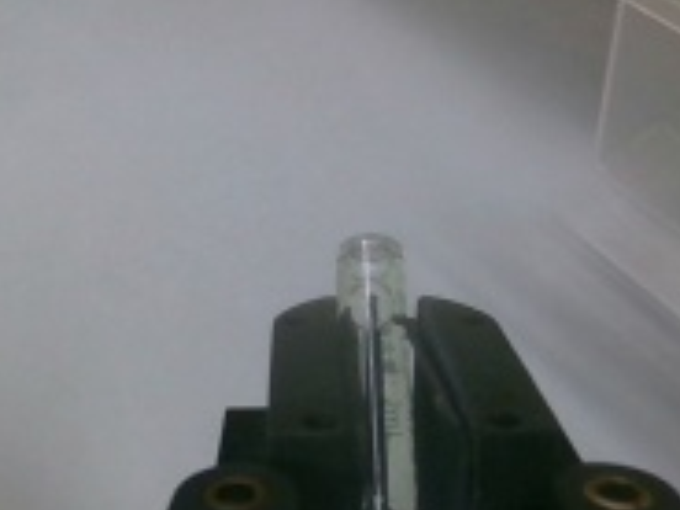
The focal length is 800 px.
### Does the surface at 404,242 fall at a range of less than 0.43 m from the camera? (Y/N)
Y

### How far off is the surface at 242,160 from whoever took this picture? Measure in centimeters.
26.3 cm

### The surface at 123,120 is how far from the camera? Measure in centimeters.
28.1 cm

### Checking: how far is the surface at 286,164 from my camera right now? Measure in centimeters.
26.0 cm

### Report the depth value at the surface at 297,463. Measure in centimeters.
7.5 cm

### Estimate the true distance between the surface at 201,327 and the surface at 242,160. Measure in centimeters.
6.3 cm

